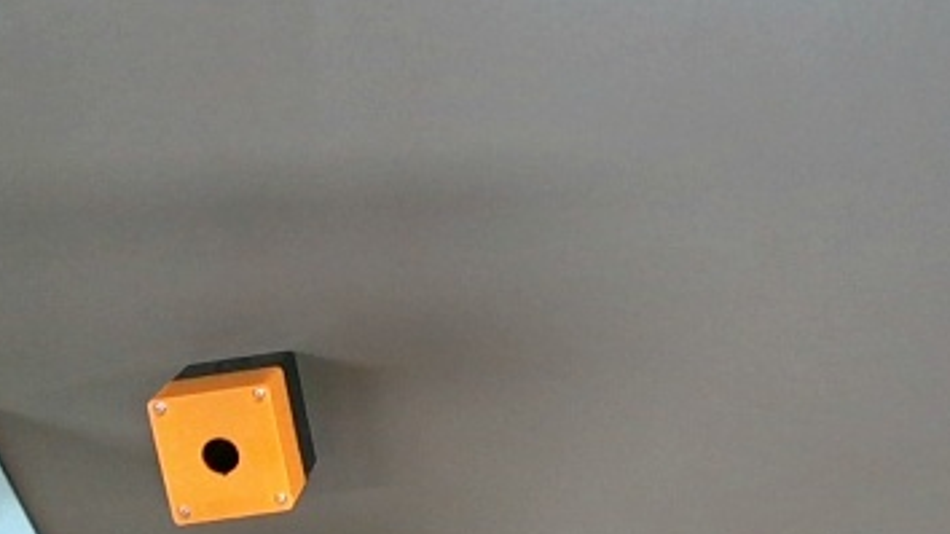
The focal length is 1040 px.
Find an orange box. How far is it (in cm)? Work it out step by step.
Pixel: (232, 433)
Edge pixels: (159, 454), (306, 424)
Size in the image = √((306 − 159)² + (454 − 424)²) = 150 px
Actual size ≈ 8.5 cm
Distance from the camera = focal length × actual size ÷ size in the image = 1040 × 8.5 ÷ 150 = 58.9 cm
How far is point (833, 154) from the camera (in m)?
0.627
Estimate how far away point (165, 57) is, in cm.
62.2
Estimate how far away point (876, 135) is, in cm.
62.5
